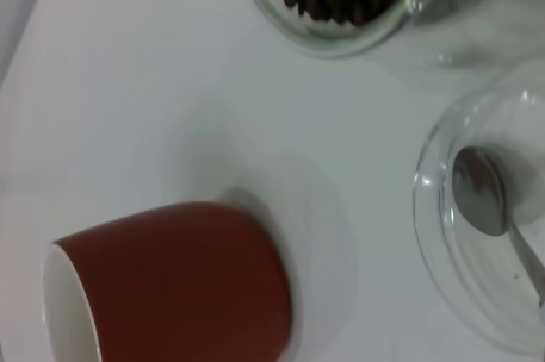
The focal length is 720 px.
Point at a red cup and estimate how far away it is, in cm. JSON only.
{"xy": [168, 305], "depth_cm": 29.0}
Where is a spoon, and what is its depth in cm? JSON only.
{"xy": [478, 186], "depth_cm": 21.7}
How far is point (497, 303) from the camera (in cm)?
22.5
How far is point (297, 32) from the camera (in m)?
0.166
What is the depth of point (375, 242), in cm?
27.2
